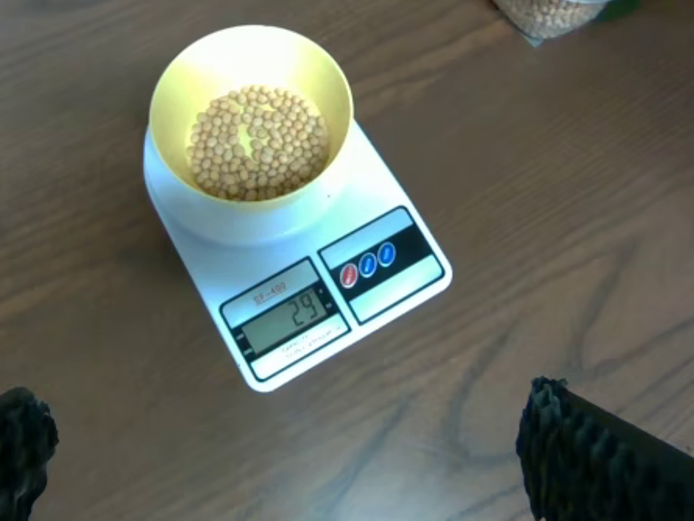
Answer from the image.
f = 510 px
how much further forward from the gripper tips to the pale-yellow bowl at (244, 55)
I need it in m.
0.278 metres
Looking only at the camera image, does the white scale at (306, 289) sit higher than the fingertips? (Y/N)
Y
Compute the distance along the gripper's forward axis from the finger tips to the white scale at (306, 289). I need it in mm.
209 millimetres
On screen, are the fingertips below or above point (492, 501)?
above
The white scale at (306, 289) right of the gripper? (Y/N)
Y
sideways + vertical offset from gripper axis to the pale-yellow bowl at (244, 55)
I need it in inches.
1.1 inches left, 1.4 inches up
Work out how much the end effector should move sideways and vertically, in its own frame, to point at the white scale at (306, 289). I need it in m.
0.012 metres right, 0.100 metres down
